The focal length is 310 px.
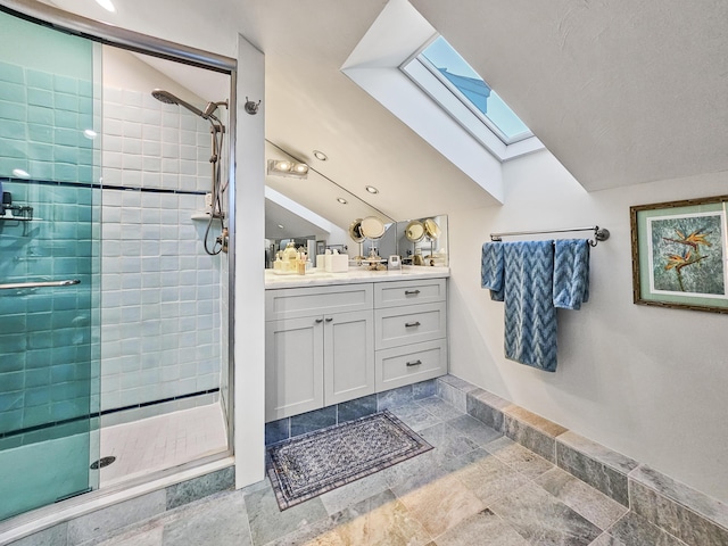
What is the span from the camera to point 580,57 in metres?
1.09

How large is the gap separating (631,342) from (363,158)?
1.84m

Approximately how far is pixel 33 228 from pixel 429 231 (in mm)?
2445

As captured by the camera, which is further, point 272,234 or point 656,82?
point 272,234

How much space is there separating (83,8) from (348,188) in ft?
6.10

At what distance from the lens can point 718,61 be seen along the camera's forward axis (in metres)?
0.94

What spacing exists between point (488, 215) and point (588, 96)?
1.00 meters

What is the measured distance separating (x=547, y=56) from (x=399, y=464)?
1919 millimetres

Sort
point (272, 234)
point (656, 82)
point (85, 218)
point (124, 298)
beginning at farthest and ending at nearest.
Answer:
1. point (272, 234)
2. point (124, 298)
3. point (85, 218)
4. point (656, 82)

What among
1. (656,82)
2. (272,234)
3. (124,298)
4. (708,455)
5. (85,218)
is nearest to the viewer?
(656,82)

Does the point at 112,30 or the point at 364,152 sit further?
the point at 364,152

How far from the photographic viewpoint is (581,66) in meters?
1.12

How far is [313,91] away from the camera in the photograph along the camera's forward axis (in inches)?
69.6

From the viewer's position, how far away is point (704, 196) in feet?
4.04

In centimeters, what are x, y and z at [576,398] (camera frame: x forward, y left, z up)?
(170, -115, -68)

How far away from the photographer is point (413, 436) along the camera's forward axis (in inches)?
74.5

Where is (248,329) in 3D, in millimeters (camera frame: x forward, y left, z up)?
(1487, 547, -267)

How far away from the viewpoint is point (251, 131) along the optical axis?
149cm

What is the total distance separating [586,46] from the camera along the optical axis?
3.46ft

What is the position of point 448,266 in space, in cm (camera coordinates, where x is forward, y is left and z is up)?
(250, -68, 5)

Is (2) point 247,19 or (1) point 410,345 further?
(1) point 410,345

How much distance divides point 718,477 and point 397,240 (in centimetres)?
227

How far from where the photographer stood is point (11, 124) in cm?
150
